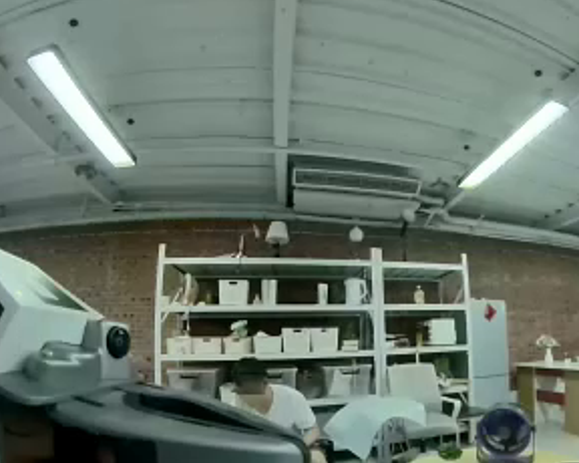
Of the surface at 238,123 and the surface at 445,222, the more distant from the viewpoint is the surface at 445,222.
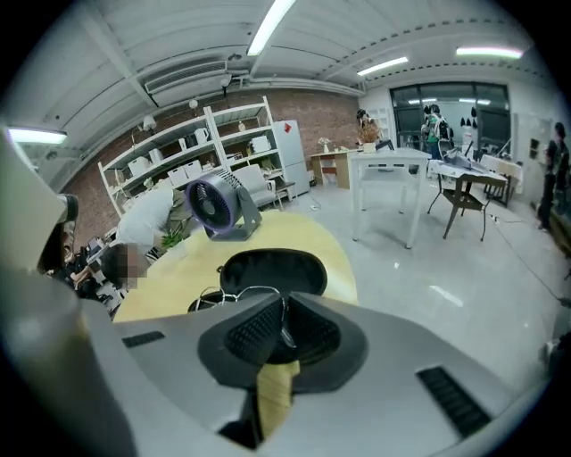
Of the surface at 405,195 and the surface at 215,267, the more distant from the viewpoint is the surface at 405,195.
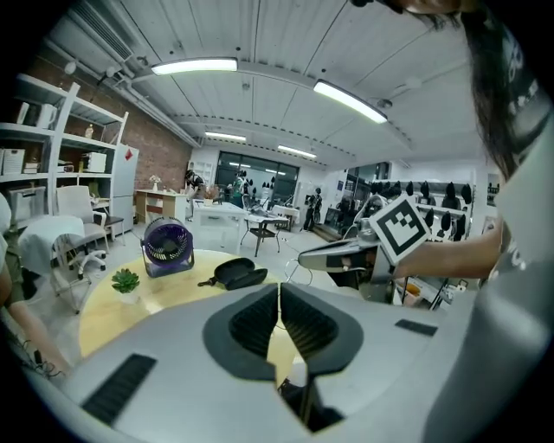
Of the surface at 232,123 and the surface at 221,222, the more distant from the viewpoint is the surface at 232,123.
